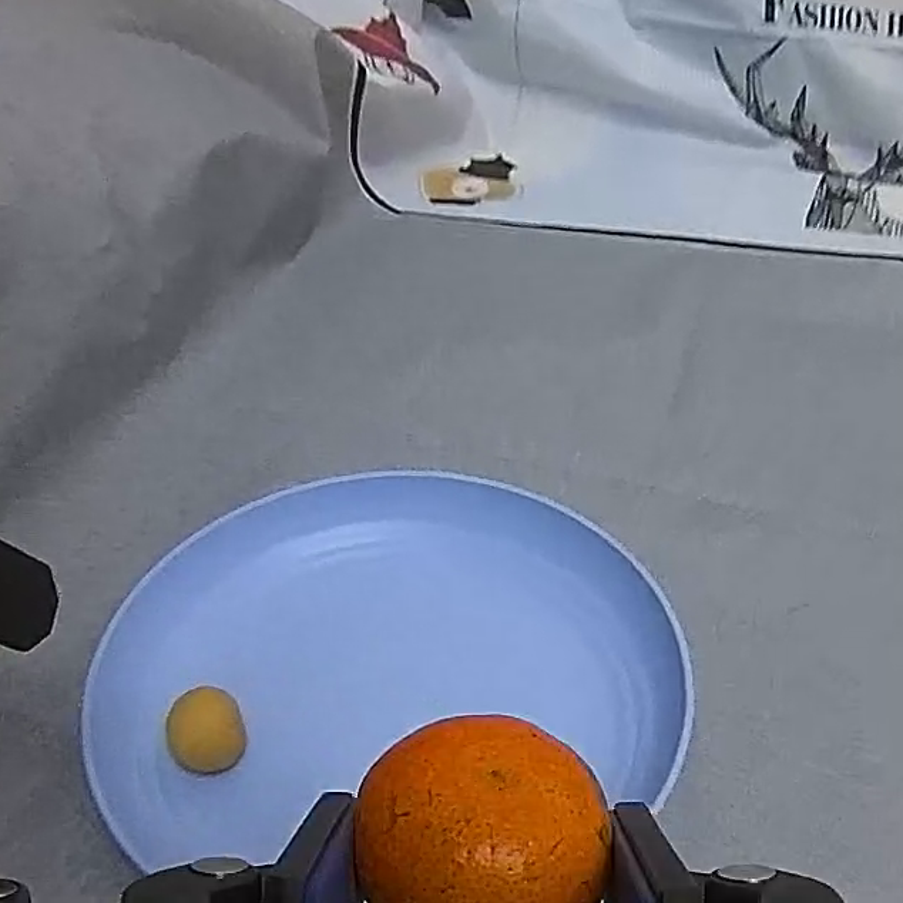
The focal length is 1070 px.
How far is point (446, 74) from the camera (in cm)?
63.0
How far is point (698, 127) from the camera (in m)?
0.64
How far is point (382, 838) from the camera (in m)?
0.12
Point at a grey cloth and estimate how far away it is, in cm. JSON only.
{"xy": [870, 476], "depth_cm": 43.2}
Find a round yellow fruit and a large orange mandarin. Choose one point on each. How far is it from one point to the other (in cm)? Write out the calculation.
Round yellow fruit: at (207, 739), depth: about 32.6 cm
Large orange mandarin: at (483, 842), depth: about 12.1 cm
Offset across the image: about 9.0 cm
Depth offset = 32.6 - 12.1 = 20.5 cm
Total distance = sqrt(offset across the image^2 + depth offset^2) = sqrt(9.0^2 + 20.5^2) = 22.4 cm
